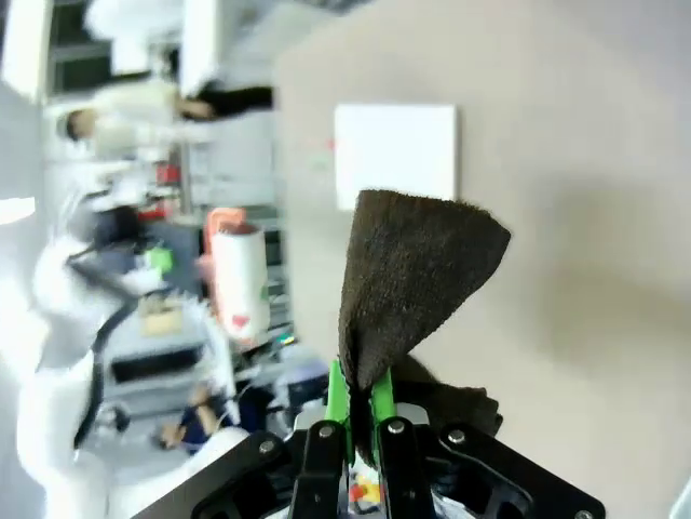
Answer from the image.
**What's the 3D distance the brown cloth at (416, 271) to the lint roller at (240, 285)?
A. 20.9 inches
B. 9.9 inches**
B

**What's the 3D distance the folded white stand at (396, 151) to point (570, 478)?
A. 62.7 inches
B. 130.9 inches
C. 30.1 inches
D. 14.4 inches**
D

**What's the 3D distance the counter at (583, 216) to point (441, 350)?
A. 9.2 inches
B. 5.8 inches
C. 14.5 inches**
A

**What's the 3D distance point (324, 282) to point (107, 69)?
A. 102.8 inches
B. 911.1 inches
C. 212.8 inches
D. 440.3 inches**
C

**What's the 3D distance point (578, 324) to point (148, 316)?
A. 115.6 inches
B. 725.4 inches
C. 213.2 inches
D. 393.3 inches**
A

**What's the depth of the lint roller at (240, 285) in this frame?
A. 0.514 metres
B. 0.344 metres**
B

